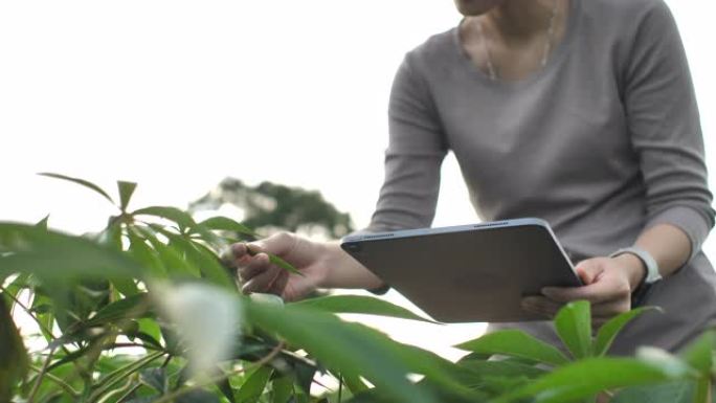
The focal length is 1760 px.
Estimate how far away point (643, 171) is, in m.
2.269
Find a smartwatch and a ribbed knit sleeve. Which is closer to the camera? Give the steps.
Smartwatch: pixel (649, 273), depth ≈ 207.9 cm
Ribbed knit sleeve: pixel (409, 156), depth ≈ 246.1 cm
Depths: 207.9 < 246.1
Answer: smartwatch
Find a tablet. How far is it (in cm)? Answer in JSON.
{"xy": [469, 268], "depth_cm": 190.3}
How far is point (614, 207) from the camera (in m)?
2.349
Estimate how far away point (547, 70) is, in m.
2.400
